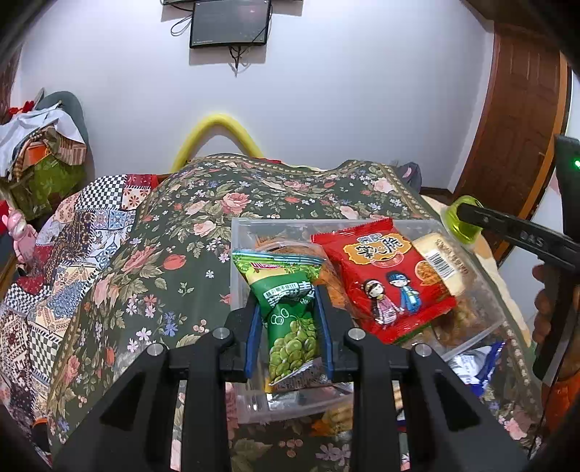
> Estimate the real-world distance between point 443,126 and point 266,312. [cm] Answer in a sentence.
The segment joining point 443,126 and point 266,312 has a length of 204.9 centimetres.
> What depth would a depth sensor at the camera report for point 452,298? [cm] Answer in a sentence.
The distance from the camera to point 452,298 comes out to 14.6 centimetres.
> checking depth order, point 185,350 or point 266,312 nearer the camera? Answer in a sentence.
Weighing point 185,350 against point 266,312 for camera distance, the nearer is point 185,350.
